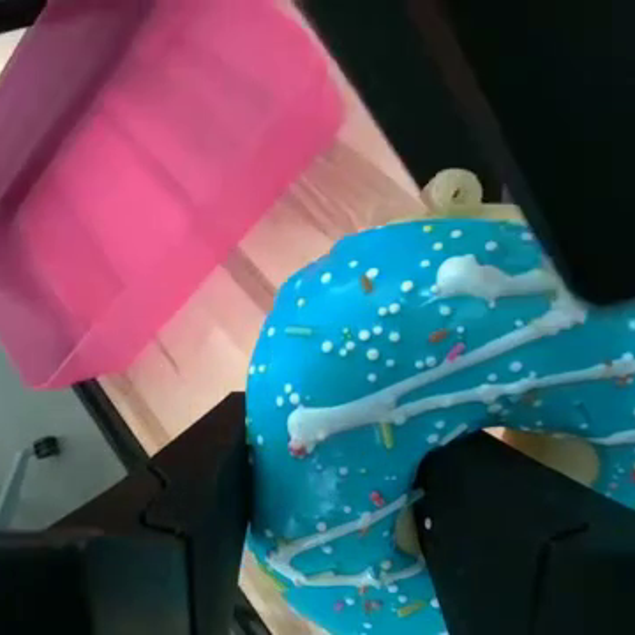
Q: Up or down, and how much, to bring the fingers in line with the pink tray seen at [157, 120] in the wrist camera picture?
(A) down: 4.6 cm
(B) up: 4.6 cm
A: (B)
Q: Distance, please: fingertips to the blue-iced doughnut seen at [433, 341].
(A) 0.9 cm
(B) 1.8 cm
(C) 0.4 cm
(D) 3.8 cm
A: (D)
Q: 62 cm forward along the gripper axis — would that still leave it short of the pink tray?
(A) No
(B) Yes
A: (A)
Q: Estimate how far the pink tray sits to the left or right of the gripper tips.
(A) left: 9.1 cm
(B) right: 9.1 cm
A: (A)
